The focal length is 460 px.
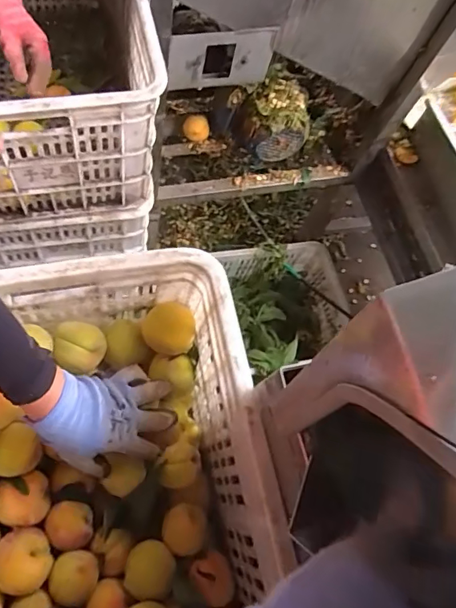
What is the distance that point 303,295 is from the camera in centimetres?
144.5

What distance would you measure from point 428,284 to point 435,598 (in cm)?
15.1

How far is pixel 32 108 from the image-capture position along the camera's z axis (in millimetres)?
510

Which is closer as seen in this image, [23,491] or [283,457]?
[283,457]

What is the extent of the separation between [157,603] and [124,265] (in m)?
0.363

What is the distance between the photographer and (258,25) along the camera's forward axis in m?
0.765

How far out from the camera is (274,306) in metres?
1.454

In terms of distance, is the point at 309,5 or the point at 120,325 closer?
the point at 120,325

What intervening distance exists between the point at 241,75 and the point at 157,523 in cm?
76.0

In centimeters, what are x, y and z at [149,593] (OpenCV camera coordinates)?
(-9.2, 31.0, 51.8)

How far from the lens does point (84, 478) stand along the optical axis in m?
0.558

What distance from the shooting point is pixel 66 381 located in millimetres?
461

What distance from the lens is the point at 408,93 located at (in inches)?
41.05

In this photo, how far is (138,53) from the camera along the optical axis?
63.7 centimetres

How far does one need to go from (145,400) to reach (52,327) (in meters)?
0.147

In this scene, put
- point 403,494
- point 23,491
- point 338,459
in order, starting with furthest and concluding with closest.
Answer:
point 23,491 → point 338,459 → point 403,494

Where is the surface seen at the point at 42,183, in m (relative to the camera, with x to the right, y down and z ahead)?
(-0.297, -0.192, 0.673)

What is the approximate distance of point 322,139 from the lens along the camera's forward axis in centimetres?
128.5

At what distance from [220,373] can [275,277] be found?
0.994m

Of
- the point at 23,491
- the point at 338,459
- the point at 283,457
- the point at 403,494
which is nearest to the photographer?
the point at 403,494

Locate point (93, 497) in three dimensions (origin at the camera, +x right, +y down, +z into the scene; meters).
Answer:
(-0.169, 0.231, 0.560)

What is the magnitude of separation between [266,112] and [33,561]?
980 millimetres
